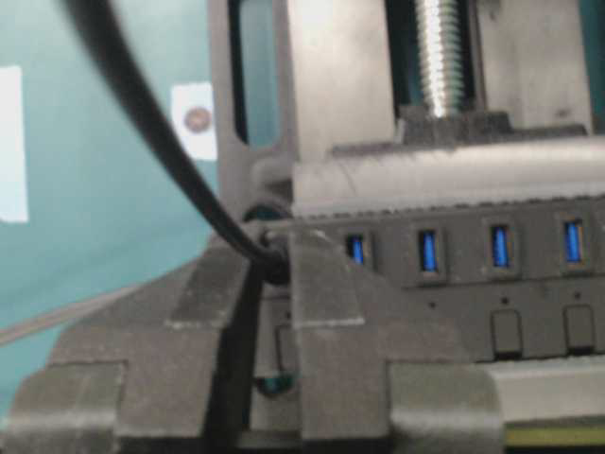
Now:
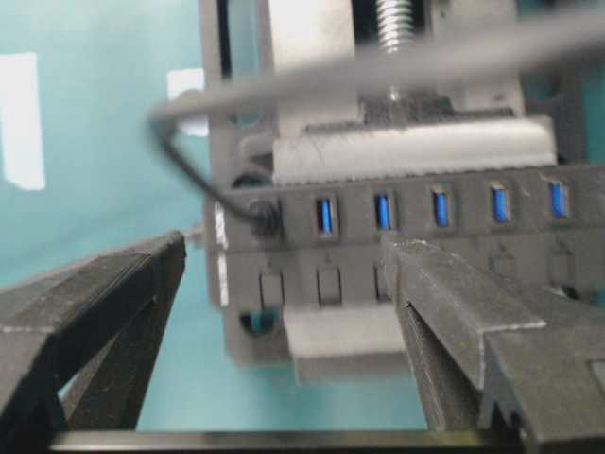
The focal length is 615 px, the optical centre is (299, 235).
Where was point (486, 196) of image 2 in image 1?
[555, 231]
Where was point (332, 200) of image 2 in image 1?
[365, 237]
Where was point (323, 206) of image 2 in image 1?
[355, 244]
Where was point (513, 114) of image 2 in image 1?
[586, 132]
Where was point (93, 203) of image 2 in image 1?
[83, 238]
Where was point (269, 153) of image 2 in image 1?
[288, 180]
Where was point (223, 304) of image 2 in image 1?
hidden
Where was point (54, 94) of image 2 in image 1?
[41, 112]
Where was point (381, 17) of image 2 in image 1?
[420, 18]
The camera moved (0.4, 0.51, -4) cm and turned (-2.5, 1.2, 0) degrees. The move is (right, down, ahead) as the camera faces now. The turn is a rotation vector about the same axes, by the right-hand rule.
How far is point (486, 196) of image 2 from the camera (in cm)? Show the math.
Match in image 1: (555, 231)
Lens distortion: small
Corrected for the turn = (555, 231) rotated by (2.5, -1.2, 0) degrees = (540, 204)
Parallax in x = 540 - 486 = 54 px
Pixels from centre = 540 - 299 = 241 px
Depth = (focal length * move right - pixels from centre * move ahead) / parallax = (615 * 0.4 - 241 * (-4)) / 54 = (246 - (-964)) / 54 = 1210 / 54 = 22.4 cm
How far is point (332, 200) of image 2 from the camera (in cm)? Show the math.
Match in image 1: (365, 237)
Lens distortion: small
Corrected for the turn = (365, 237) rotated by (2.5, -1.2, 0) degrees = (352, 210)
Parallax in x = 352 - 332 = 20 px
Pixels from centre = 352 - 299 = 53 px
Depth = (focal length * move right - pixels from centre * move ahead) / parallax = (615 * 0.4 - 53 * (-4)) / 20 = (246 - (-212)) / 20 = 458 / 20 = 22.9 cm
